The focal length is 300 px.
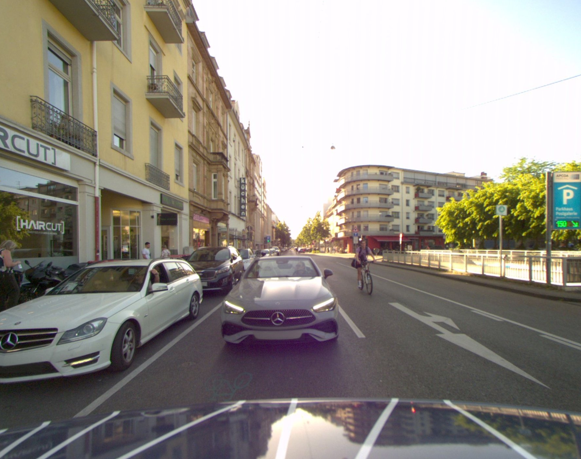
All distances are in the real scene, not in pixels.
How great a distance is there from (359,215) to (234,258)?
53.6 m

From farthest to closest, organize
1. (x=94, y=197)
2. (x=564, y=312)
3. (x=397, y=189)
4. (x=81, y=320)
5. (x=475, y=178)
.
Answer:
(x=475, y=178) → (x=397, y=189) → (x=94, y=197) → (x=564, y=312) → (x=81, y=320)

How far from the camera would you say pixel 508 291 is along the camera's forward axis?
34.1 ft

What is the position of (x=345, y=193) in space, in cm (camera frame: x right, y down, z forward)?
(1165, -734, 6327)

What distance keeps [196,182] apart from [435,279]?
16653 millimetres

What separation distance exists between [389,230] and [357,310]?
185 feet

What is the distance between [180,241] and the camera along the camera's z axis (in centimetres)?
1801

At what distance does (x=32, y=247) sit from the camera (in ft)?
36.9

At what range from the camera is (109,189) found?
36.5ft

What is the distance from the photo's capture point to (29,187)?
33.0 feet

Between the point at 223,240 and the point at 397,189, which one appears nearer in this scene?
the point at 223,240

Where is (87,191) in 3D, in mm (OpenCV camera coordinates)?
(-6645, -1209, 9939)

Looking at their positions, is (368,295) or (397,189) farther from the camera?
(397,189)

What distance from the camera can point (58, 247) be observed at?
1060cm

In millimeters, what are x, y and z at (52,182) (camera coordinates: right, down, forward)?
(-6878, -1318, 8781)

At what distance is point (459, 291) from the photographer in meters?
10.9

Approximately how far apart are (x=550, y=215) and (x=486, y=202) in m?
20.8

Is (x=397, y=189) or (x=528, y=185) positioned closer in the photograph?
(x=528, y=185)

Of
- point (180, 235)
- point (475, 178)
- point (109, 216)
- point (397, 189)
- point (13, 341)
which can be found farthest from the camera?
point (475, 178)

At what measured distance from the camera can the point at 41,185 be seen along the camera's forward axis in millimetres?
9824

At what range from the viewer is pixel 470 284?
12.5 m

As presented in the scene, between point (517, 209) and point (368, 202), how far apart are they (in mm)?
34817

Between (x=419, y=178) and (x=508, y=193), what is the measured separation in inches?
1670
